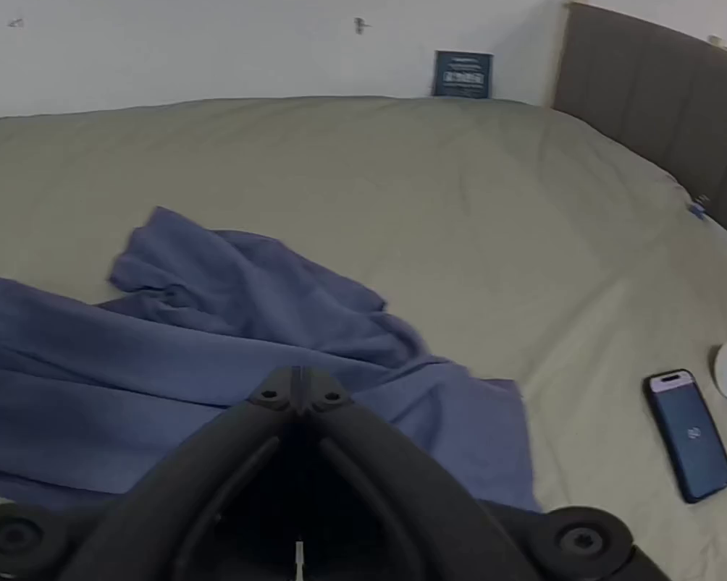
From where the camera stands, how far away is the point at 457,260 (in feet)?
1.642

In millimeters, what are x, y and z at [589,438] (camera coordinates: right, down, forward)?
(209, 146, 341)

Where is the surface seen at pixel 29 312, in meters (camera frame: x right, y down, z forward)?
(-0.350, 0.045, 0.345)

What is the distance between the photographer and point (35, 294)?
361 millimetres

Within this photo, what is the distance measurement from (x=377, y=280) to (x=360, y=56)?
770 mm

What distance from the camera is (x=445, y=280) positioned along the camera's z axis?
47.5cm

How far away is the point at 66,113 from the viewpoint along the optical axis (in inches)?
31.39

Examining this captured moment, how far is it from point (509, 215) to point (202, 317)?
0.439 m

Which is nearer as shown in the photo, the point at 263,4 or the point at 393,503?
the point at 393,503

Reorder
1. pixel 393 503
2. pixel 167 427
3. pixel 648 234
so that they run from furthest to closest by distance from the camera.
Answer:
pixel 648 234 > pixel 167 427 > pixel 393 503

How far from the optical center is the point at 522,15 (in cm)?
93.5

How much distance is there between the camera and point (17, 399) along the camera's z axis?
28.1 cm

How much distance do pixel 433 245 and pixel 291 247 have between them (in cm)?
17.9

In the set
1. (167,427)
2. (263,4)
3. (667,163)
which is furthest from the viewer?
(263,4)

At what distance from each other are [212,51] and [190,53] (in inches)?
2.42

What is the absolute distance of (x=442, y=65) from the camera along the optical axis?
1006mm

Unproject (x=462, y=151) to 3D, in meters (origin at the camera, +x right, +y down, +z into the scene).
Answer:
(0.191, -0.252, 0.730)

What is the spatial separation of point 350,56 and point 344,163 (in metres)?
0.487

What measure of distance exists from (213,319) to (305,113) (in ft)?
2.014

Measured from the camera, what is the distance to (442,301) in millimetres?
451

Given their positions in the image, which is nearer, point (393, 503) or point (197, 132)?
point (393, 503)

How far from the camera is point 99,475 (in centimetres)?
26.5

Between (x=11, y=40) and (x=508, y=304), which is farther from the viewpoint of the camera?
(x=11, y=40)
